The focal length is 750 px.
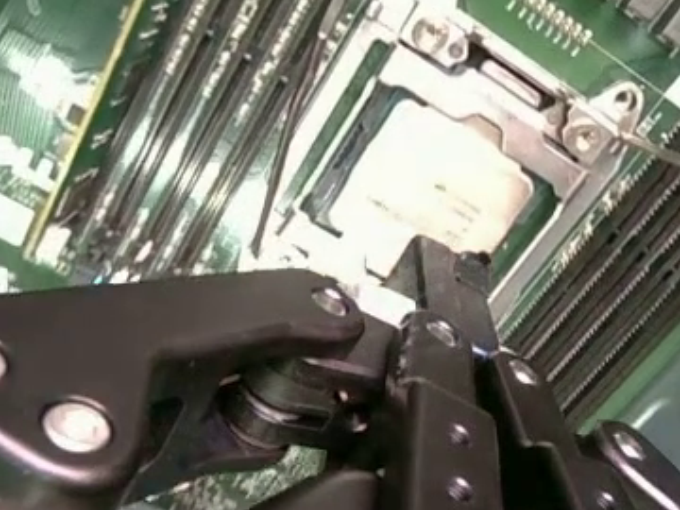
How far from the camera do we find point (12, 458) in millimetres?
64

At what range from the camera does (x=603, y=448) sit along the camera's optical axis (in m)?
0.115

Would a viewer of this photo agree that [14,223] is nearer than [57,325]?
No

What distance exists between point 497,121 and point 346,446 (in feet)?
0.337

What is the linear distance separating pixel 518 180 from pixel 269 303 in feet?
0.344

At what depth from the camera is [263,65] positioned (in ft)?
0.619

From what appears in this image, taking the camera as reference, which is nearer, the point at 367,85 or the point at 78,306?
the point at 78,306

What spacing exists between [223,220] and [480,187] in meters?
0.069

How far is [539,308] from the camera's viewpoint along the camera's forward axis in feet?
0.692

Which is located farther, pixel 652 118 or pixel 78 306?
pixel 652 118

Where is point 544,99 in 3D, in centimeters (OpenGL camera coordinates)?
(5.1, 3.8, -18.6)

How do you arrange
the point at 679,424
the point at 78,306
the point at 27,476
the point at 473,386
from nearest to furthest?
1. the point at 27,476
2. the point at 78,306
3. the point at 473,386
4. the point at 679,424

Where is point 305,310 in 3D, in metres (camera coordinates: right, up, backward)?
(-0.005, -0.008, -0.108)

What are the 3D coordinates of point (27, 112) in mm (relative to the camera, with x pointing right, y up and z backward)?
(-80, 36, -200)

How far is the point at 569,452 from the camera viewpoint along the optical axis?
9.9cm

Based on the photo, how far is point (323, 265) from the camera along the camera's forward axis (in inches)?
8.04

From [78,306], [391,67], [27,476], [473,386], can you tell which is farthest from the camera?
[391,67]

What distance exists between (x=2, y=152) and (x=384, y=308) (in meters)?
0.123

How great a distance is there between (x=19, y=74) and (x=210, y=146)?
50 mm

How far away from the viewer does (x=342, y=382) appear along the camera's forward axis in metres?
0.111

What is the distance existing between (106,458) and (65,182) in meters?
0.119

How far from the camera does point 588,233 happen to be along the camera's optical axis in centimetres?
20.2

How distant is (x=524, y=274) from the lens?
207 millimetres
